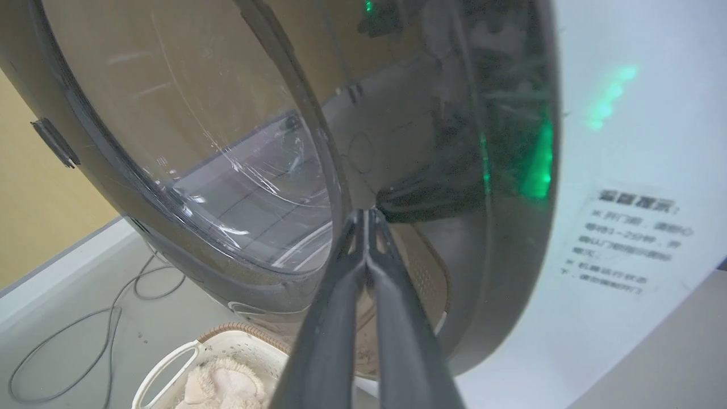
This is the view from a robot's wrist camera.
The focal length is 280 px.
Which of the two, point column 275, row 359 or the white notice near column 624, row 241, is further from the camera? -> point column 275, row 359
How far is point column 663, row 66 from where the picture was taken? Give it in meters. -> 0.064
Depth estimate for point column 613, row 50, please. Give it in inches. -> 2.5
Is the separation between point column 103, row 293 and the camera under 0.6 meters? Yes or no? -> no
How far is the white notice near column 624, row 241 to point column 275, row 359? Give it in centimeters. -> 48.8
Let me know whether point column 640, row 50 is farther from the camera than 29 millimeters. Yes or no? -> yes
